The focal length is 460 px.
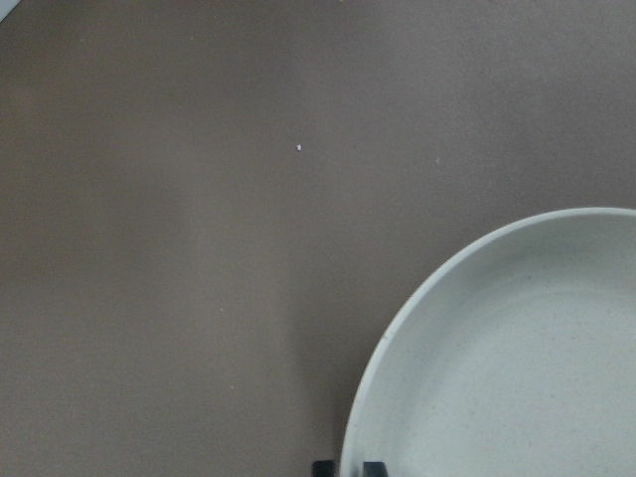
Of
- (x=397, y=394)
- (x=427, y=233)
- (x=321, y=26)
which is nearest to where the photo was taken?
(x=397, y=394)

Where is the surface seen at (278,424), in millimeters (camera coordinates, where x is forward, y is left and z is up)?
(168, 14, -67)

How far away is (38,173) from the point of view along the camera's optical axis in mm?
187

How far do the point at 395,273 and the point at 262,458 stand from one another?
3.32 inches

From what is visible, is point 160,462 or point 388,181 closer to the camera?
point 160,462

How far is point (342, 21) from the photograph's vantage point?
0.21 m

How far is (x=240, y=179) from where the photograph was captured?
191 mm

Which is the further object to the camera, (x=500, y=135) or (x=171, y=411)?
(x=500, y=135)

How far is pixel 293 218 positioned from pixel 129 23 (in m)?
0.12

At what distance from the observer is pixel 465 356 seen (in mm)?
171

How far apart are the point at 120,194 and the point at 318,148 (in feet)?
0.27

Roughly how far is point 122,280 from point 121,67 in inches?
3.73

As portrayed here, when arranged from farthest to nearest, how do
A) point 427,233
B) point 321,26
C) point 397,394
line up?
point 321,26 > point 427,233 > point 397,394

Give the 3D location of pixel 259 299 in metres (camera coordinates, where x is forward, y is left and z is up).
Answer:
(0.179, 0.023, -0.023)

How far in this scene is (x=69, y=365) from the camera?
0.554ft

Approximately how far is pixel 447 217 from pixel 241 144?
9.1 centimetres

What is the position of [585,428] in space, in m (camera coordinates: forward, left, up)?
(0.169, -0.098, -0.069)

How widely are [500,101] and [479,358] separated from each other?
11.4cm

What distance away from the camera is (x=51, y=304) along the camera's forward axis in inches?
6.86

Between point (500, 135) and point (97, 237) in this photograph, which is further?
point (500, 135)

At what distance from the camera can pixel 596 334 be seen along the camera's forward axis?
17.6 centimetres

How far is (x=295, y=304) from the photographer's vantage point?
7.05 inches

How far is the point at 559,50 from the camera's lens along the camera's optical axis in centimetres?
21.6
